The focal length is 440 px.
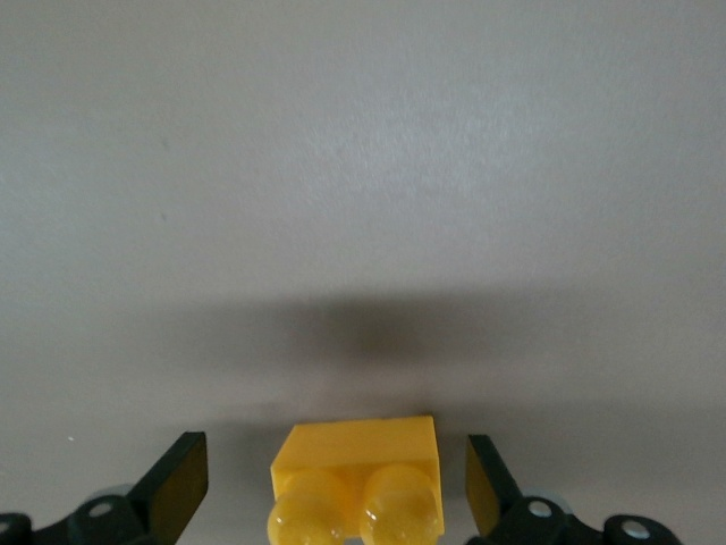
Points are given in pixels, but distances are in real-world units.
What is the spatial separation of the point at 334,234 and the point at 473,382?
0.286 ft

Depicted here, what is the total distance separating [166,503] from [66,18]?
7.91 inches

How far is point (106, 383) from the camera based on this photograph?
202 millimetres

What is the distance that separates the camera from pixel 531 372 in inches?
7.36

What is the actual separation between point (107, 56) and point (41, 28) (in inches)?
1.22

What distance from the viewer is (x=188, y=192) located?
0.627ft

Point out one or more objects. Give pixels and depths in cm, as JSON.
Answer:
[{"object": "block", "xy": [355, 484], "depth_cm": 15.3}]

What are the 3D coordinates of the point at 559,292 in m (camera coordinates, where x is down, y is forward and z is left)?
(0.006, 0.183, -0.081)

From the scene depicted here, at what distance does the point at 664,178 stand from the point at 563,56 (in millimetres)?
64

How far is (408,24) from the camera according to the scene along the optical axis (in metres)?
0.178

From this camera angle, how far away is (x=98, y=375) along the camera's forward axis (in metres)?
0.202

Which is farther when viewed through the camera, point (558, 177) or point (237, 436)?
point (237, 436)

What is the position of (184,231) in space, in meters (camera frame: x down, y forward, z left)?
(-0.020, 0.193, 0.080)

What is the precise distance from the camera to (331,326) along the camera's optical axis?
19.2 cm

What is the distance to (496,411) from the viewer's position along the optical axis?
0.622 feet

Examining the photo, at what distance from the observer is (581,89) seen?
0.176 m
